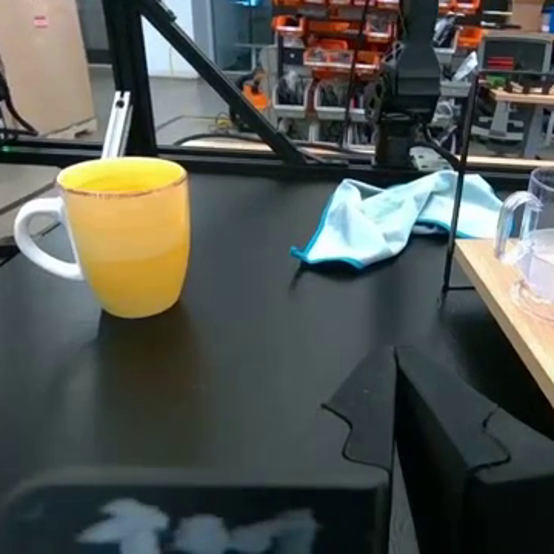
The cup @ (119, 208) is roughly 116 millimetres across.
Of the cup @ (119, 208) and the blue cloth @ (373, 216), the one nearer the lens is the cup.
